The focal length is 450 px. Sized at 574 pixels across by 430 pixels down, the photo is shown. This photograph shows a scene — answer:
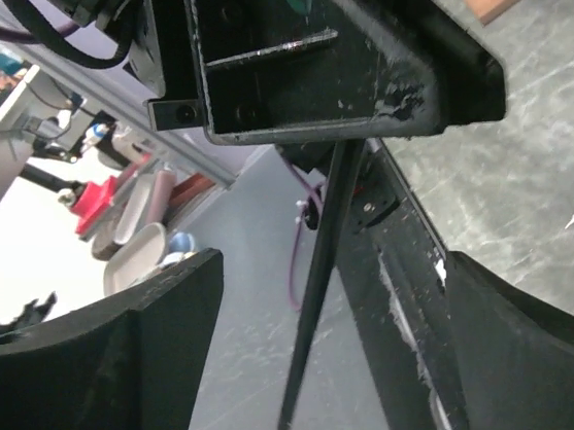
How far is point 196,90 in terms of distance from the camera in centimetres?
15.6

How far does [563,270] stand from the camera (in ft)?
1.127

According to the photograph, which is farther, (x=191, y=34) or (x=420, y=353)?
(x=420, y=353)

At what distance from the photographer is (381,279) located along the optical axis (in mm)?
485

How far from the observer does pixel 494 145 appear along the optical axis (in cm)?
46.4

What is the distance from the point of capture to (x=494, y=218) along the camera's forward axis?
0.419m

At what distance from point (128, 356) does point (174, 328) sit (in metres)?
0.023

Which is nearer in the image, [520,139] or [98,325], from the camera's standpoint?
[98,325]

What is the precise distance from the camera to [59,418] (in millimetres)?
74

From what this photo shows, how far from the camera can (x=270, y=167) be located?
0.823 m

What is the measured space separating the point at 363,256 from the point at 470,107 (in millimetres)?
441

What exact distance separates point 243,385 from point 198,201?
50.0 cm

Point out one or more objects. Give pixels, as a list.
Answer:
- shaft [316,276]

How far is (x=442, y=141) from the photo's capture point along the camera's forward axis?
52.8 centimetres

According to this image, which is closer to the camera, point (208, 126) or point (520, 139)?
point (208, 126)

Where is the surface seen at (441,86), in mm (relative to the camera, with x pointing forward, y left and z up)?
(84, -30, 25)

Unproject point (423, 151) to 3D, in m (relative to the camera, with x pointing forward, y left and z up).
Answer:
(0.545, -0.172, 0.080)

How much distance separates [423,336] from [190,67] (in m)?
0.346
